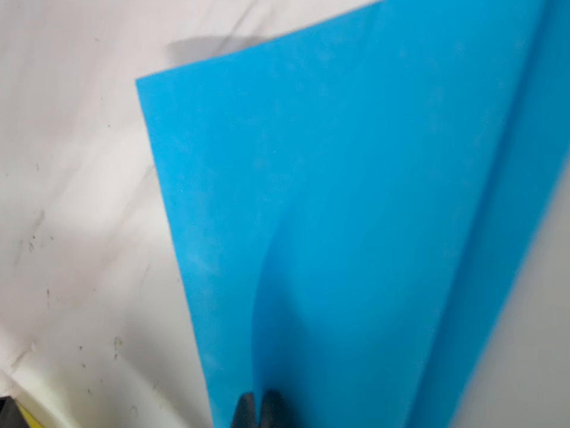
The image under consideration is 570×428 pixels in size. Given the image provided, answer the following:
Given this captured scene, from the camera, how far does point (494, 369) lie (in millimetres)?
70

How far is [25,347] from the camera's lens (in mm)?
184

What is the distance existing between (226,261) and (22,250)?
0.115 meters

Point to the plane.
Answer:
(349, 188)

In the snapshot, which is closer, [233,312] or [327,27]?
[327,27]

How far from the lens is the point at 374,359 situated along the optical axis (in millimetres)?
78

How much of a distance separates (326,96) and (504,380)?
0.175 ft

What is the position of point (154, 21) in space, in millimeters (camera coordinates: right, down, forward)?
(-31, -42, 88)

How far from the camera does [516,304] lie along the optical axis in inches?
2.57

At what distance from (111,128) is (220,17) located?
0.048 meters

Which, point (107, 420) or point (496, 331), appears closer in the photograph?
point (496, 331)

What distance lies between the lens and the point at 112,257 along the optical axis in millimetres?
123

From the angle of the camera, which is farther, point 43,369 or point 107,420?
point 43,369

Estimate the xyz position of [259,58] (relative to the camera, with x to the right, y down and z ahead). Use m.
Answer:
(-0.005, -0.028, 0.075)

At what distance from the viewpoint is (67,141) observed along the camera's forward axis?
12.1 centimetres

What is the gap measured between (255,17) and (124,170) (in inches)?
2.27

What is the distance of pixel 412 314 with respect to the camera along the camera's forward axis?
0.240 ft

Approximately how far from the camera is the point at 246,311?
3.82 inches
